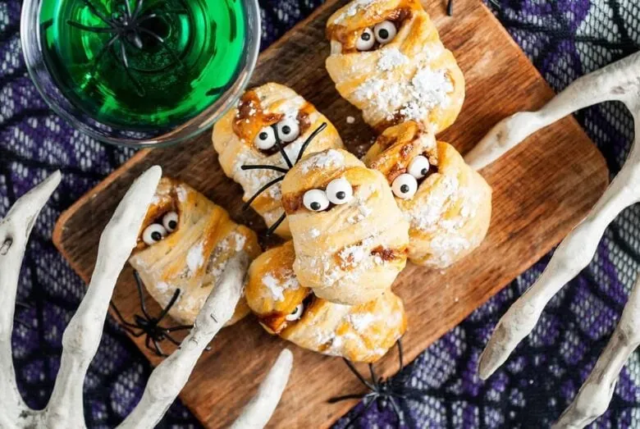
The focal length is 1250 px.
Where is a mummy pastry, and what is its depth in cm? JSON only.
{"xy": [321, 313], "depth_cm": 52.9}
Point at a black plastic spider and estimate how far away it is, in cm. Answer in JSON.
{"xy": [281, 171], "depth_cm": 52.3}
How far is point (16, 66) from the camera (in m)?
0.57
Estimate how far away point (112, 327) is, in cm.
57.5
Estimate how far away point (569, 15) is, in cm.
57.4
